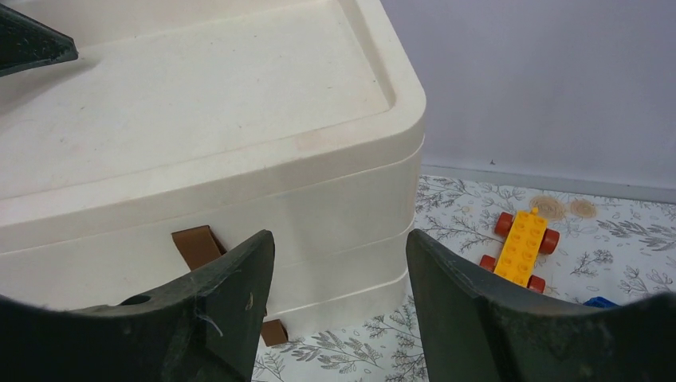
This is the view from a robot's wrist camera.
1. How far off is pixel (429, 92) from whoever took this picture?
About 41.1 centimeters
2. How far off is pixel (523, 20) from whoever took this picture?
About 32.6 centimeters
3. How far off is pixel (350, 52) from whoever took this picture?
About 23.1 centimeters
4. How far off is pixel (41, 318) from whoever took this picture?
About 3.9 centimeters
5. How far off is pixel (415, 362) from whoever took this picture?
About 32.5 centimeters
6. How far off is pixel (370, 272) from whoever took this picture?
About 26.1 centimeters
7. What is the distance between the camera and pixel (549, 60)?
About 34.8 centimeters
